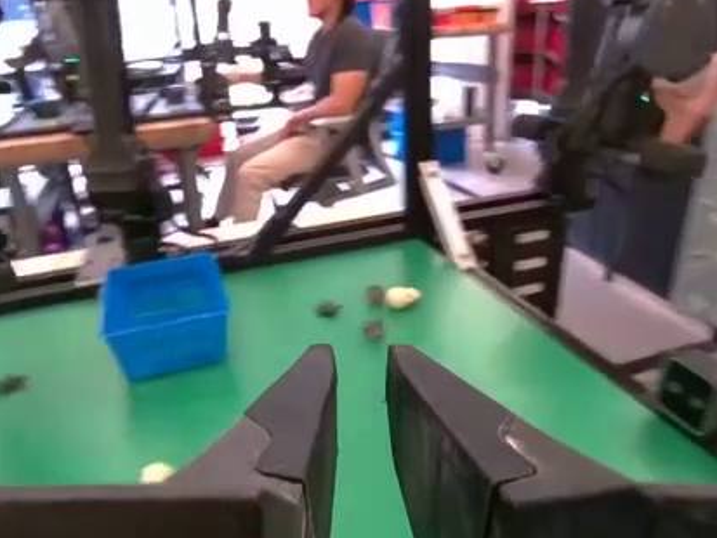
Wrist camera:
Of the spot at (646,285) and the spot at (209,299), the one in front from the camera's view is the spot at (209,299).
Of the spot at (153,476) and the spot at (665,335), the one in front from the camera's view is the spot at (153,476).
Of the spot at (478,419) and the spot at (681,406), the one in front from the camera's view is the spot at (478,419).
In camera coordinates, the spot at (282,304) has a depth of 0.626 m.
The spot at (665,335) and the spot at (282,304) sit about 1.703 m from each other.
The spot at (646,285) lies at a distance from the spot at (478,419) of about 2.317 m.
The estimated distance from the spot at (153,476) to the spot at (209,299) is 0.245 m.
